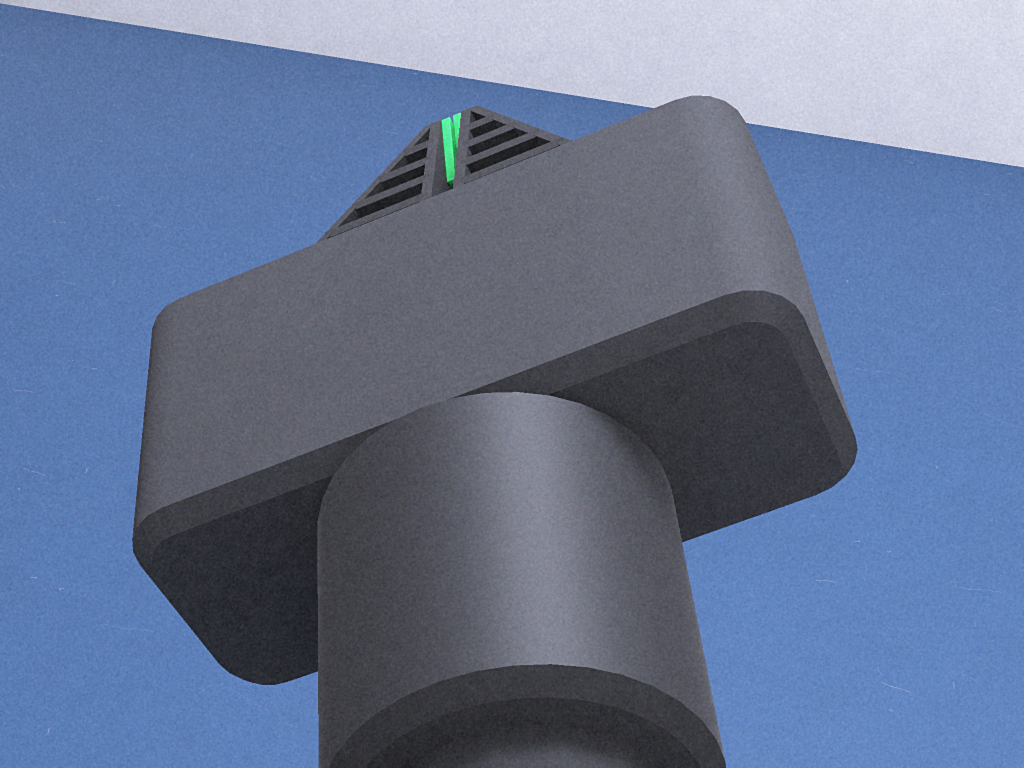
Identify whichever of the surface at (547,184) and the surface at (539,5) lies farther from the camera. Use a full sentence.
As for the surface at (547,184) and the surface at (539,5), the farther away is the surface at (539,5).
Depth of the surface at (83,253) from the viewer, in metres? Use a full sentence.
In this image, the depth of the surface at (83,253) is roughly 2.26 m.
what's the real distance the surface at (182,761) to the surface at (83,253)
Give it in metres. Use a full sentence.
Going straight from the surface at (182,761) to the surface at (83,253) covers 0.85 m.
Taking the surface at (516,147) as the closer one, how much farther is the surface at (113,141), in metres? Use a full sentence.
The depth gap between the surface at (516,147) and the farther surface at (113,141) is 2.12 m.
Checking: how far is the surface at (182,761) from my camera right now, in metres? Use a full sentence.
Seen from the camera, the surface at (182,761) lies at a depth of 1.57 m.
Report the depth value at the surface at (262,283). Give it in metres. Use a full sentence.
The surface at (262,283) lies at roughly 0.36 m from the camera.
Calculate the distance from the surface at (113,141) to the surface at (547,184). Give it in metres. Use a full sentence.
The surface at (547,184) lies at a distance from the surface at (113,141) of about 2.23 m.
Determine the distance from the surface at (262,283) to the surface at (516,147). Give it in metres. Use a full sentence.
A straight line from the surface at (262,283) to the surface at (516,147) would be 0.06 m long.
